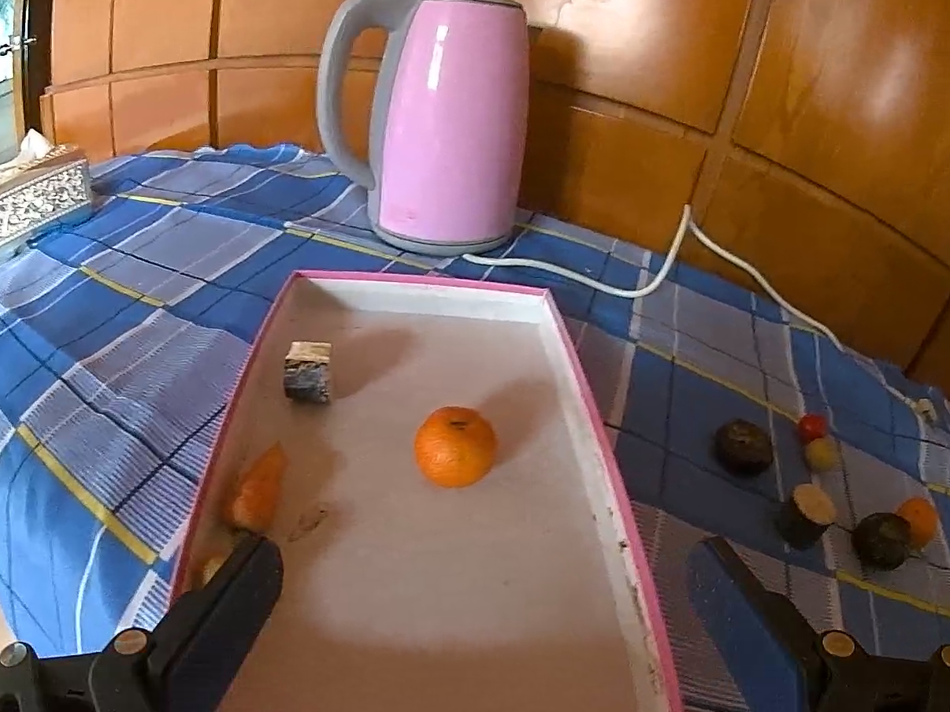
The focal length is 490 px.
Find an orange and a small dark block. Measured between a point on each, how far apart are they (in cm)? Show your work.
Orange: at (454, 447), depth: about 21.6 cm
Small dark block: at (308, 372), depth: about 24.3 cm
Gap across the image: about 8.6 cm
Depth gap = 24.3 - 21.6 = 2.7 cm
Total distance = sqrt(gap across the image^2 + depth gap^2) = sqrt(8.6^2 + 2.7^2) = 9.0 cm
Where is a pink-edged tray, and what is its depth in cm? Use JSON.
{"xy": [447, 595], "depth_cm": 19.3}
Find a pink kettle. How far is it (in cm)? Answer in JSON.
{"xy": [448, 122], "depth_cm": 35.0}
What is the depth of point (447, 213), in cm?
39.9
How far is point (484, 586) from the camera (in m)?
0.198
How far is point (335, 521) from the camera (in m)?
0.210
